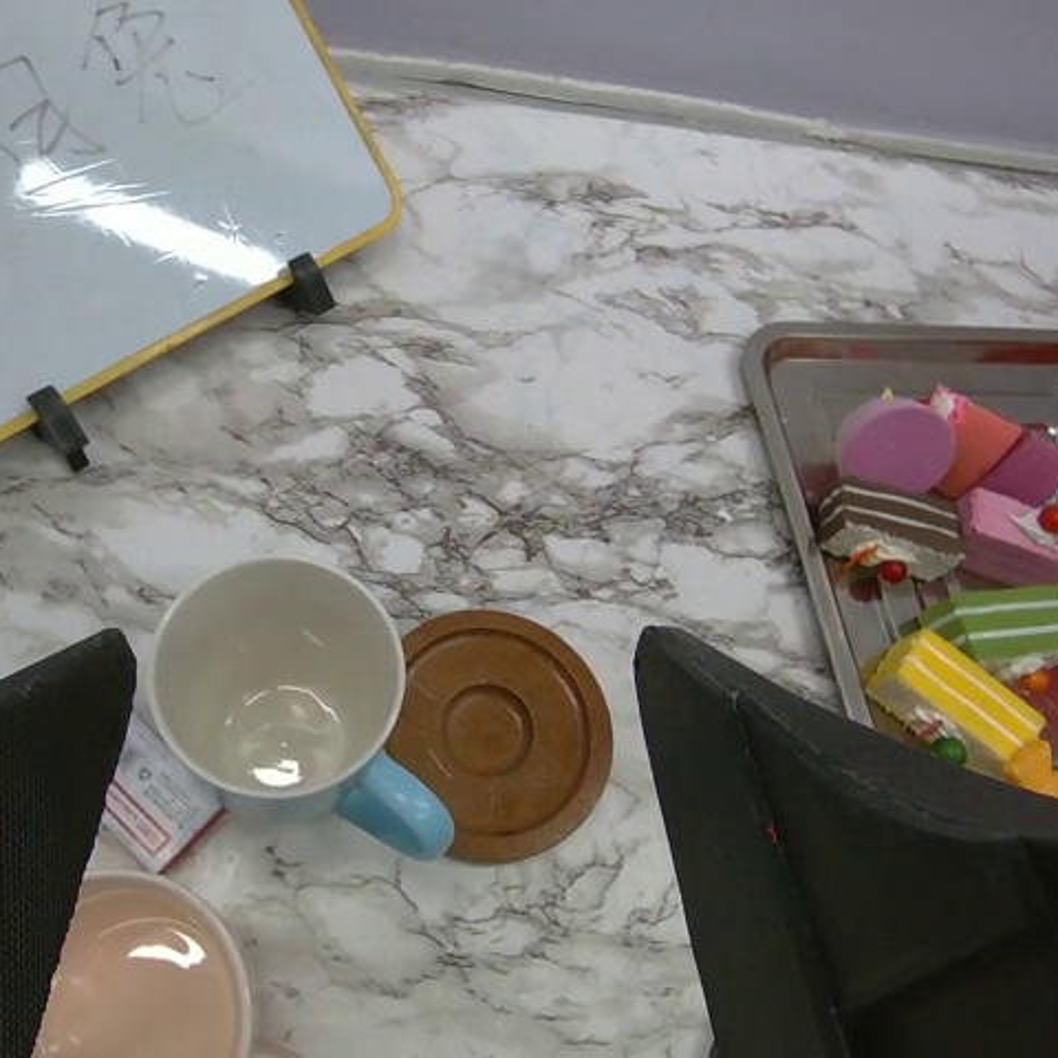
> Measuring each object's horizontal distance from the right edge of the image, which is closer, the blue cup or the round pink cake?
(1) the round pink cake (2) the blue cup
1
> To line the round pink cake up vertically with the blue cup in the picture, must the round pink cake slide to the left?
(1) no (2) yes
2
